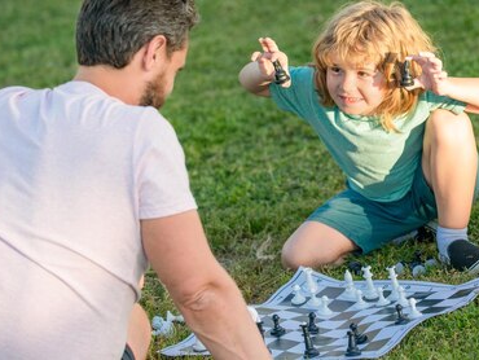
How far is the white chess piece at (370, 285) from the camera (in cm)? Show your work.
Edges: (364, 266), (372, 300)
Physical size ≈ 15.4 cm
Size in the image = √((372 − 364)² + (300 − 266)²) = 35 px
Focal length ≈ 1030 px
Depth = focal length × physical size ÷ size in the image = 1030 × 15.4 ÷ 35 = 453.2 cm
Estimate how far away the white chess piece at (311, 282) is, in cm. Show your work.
Edges: (306, 267), (314, 294)
Physical size ≈ 12.9 cm
Size in the image = √((314 − 306)² + (294 − 267)²) = 28 px
Depth = focal length × physical size ÷ size in the image = 1030 × 12.9 ÷ 28 = 474.5 cm
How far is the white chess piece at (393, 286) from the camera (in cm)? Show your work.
Edges: (393, 266), (394, 301)
Physical size ≈ 15.0 cm
Size in the image = √((394 − 393)² + (301 − 266)²) = 35 px
Depth = focal length × physical size ÷ size in the image = 1030 × 15.0 ÷ 35 = 441.4 cm
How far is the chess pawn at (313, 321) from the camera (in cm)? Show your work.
Edges: (310, 312), (315, 334)
Physical size ≈ 9.7 cm
Size in the image = √((315 − 310)² + (334 − 312)²) = 23 px
Depth = focal length × physical size ÷ size in the image = 1030 × 9.7 ÷ 23 = 434.4 cm
